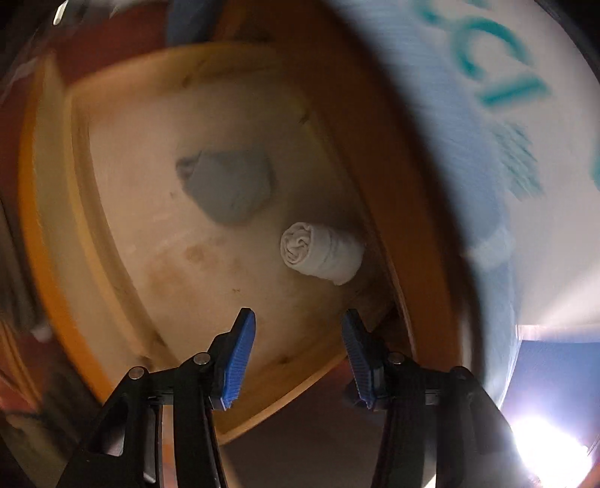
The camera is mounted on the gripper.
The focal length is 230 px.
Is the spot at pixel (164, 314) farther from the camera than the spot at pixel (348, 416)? No.
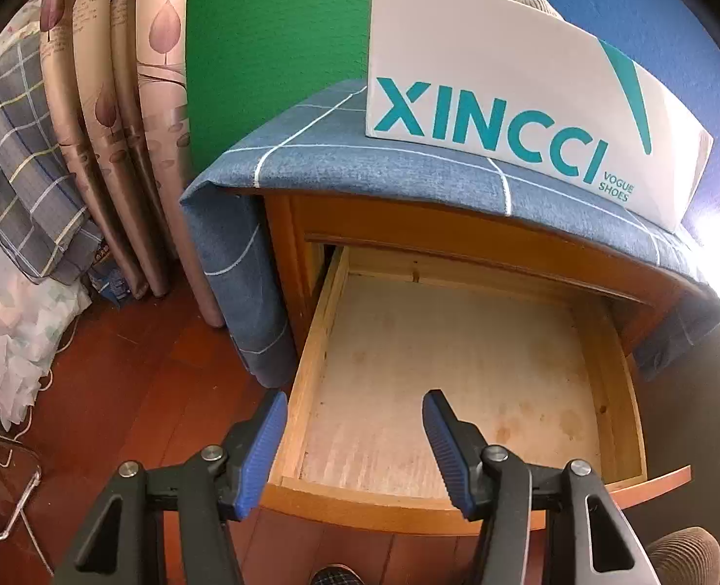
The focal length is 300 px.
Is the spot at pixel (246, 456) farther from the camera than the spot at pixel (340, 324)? No.
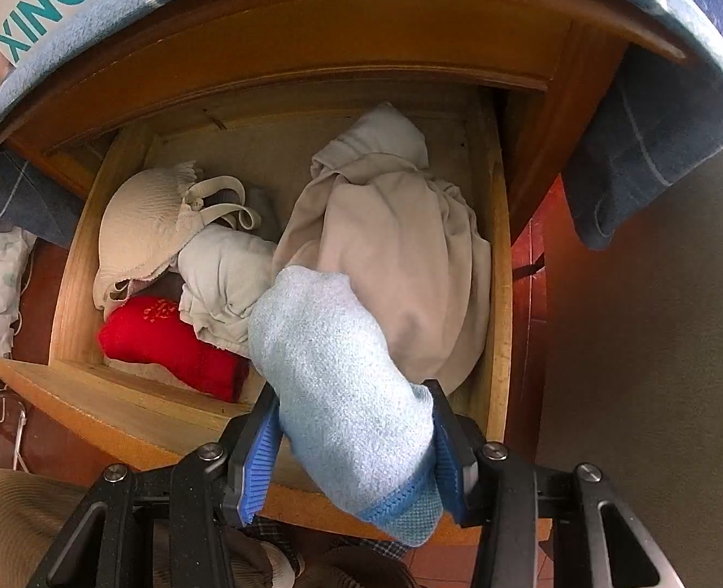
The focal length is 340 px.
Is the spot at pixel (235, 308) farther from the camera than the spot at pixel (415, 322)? Yes.
